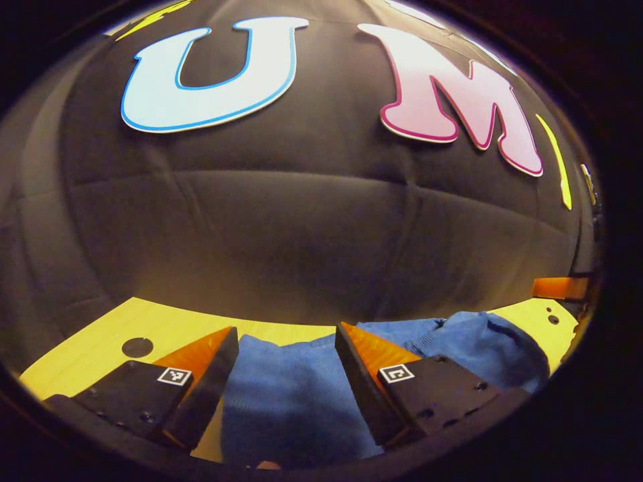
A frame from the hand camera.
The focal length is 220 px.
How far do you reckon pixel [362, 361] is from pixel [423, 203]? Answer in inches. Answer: 8 inches
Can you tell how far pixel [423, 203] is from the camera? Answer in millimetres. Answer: 234 millimetres
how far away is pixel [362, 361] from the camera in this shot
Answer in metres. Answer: 0.10 metres
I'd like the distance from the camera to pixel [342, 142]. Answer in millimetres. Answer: 203 millimetres
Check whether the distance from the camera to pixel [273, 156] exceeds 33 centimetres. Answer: no
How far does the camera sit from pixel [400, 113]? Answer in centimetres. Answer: 19 centimetres
